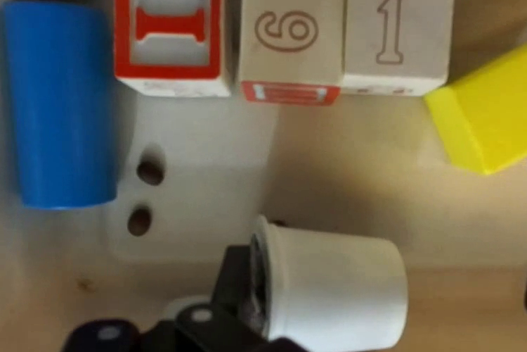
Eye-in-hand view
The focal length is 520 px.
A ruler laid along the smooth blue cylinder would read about 6 cm.
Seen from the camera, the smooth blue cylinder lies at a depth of 15 cm.
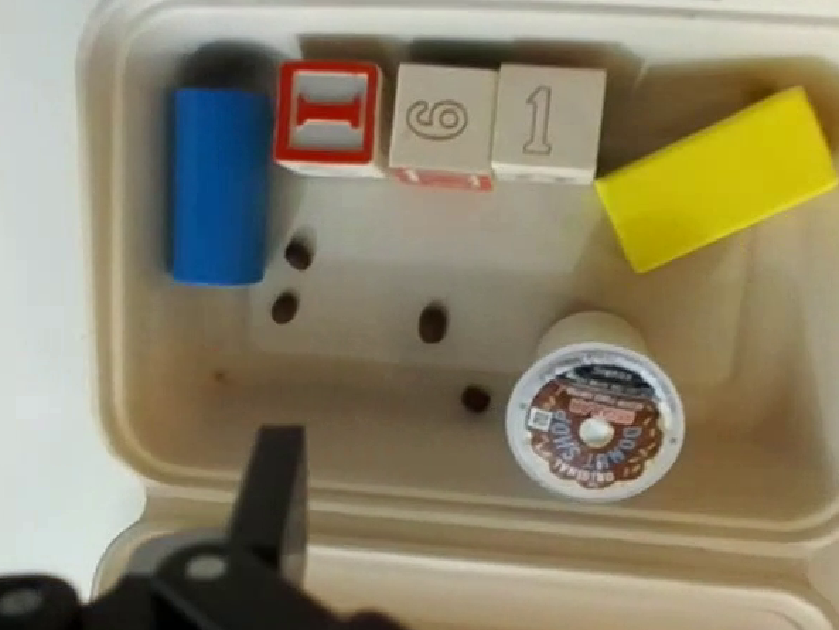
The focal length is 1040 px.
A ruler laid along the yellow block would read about 6 cm.
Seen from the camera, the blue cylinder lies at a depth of 32 cm.
